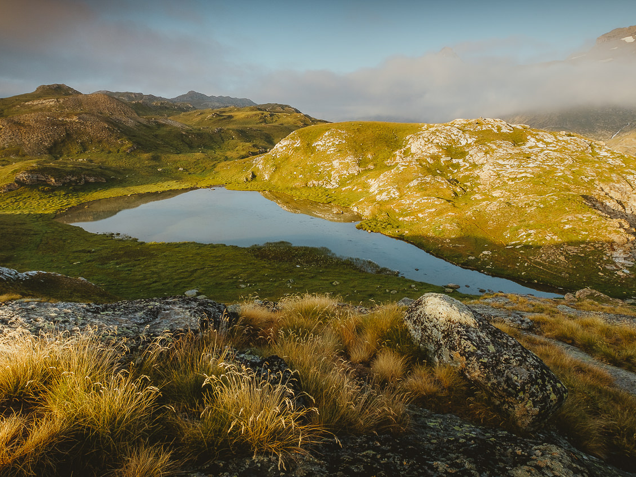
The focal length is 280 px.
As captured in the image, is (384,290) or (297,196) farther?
(297,196)

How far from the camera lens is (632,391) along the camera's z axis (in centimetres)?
826

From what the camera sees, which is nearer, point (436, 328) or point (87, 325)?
point (87, 325)

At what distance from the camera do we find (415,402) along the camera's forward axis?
216 inches

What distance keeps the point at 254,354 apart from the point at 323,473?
3.33 metres

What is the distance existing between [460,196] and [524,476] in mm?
62851

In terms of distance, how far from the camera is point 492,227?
162 feet

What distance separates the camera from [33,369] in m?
3.58

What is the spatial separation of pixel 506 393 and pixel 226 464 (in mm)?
5018

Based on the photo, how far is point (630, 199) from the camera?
54.5 m

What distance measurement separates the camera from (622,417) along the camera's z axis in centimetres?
571

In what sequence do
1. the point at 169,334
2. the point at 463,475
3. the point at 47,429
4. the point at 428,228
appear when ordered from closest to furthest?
the point at 47,429
the point at 463,475
the point at 169,334
the point at 428,228

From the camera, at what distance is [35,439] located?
263 cm

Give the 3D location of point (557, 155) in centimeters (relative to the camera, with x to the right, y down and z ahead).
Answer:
(5035, -1756, 6485)

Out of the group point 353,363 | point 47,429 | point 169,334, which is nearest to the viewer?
point 47,429

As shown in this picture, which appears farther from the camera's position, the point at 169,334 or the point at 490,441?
the point at 169,334

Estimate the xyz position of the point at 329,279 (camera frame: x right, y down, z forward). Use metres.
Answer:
(1.07, 4.76, 32.98)

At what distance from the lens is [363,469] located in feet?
11.4

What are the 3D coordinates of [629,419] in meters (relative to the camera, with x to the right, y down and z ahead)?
(5.63, 3.30, 5.67)

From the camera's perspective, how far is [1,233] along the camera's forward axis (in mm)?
36203

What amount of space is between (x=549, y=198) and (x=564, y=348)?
165ft

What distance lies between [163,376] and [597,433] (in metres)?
7.22

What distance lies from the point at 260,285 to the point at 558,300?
27327 millimetres
